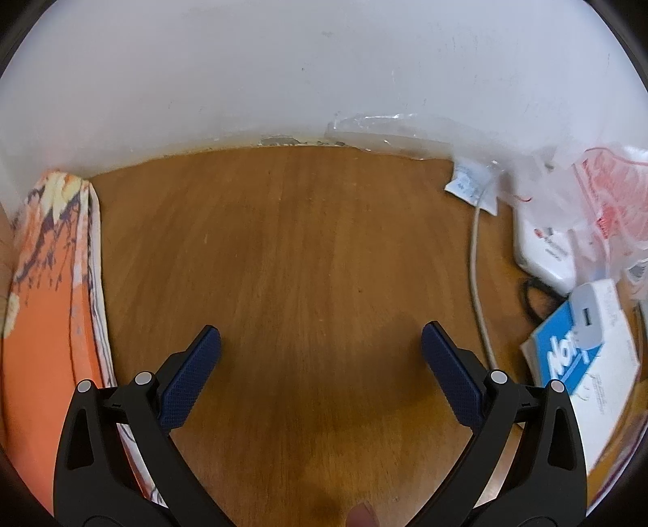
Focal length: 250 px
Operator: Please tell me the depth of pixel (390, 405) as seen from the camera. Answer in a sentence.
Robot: From the viewpoint of this photo, pixel (390, 405) is 0.106 metres away.
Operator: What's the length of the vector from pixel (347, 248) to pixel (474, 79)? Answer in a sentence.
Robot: A string stretched from pixel (347, 248) to pixel (474, 79) would measure 0.217 metres.
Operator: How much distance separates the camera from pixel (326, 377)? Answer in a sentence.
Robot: The distance between the camera and pixel (326, 377) comes out to 0.115 metres.
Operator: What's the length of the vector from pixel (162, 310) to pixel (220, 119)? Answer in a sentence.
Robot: The 3D distance between pixel (162, 310) and pixel (220, 119) comes to 0.200 metres.
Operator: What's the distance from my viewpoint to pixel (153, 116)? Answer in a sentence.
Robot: The estimated depth of pixel (153, 116) from the camera is 0.202 metres.
